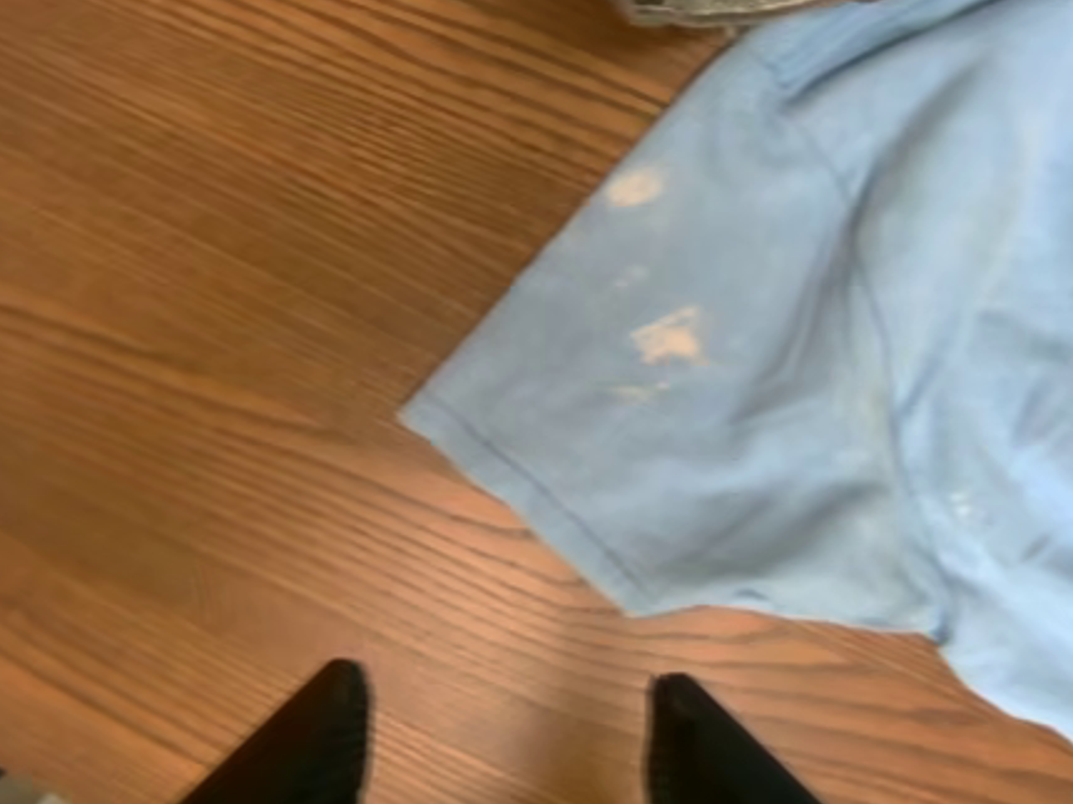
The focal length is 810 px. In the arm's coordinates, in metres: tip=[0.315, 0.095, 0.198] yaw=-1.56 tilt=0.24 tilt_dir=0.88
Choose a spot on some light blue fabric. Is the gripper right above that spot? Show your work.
Light blue fabric: pixel (877, 387)
Spot straight below the gripper: (618, 345)
Error right in the picture ≈ 0.089 m
Error up in the picture ≈ -0.010 m
Picture right, in the arm's axes = (cos(yaw), sin(yaw)) = (cos(-1.56), sin(-1.56)) = (0.011, -1.000)
Picture up, in the arm's axes = (-sin(yaw), cos(yaw)) = (1.000, 0.011)
Move = error right × picture right + error up × picture up = 0.089 × (0.011, -1.000) + (-0.010) × (1.000, 0.011) = (-0.009, -0.089) m
Goal = tip + move = (0.315, 0.095) + (-0.009, -0.089) = (0.306, 0.006) m
Length of the move = √((-0.009)² + (-0.089)²) = 0.089 m
Lined up (within 0.02 m)? 0.089 ≥ 0.02, so no
